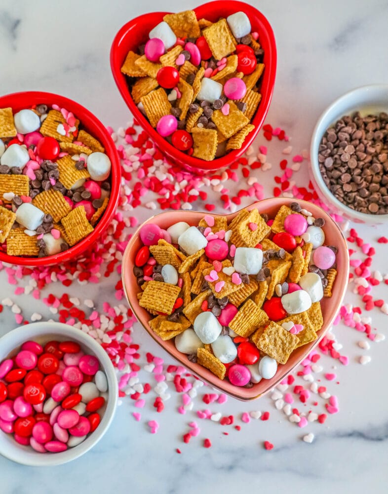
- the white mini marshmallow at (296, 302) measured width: 1.3 cm
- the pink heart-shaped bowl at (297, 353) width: 12.7 cm
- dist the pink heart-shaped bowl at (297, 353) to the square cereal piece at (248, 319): 3.6 cm
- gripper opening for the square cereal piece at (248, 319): 2.0 cm
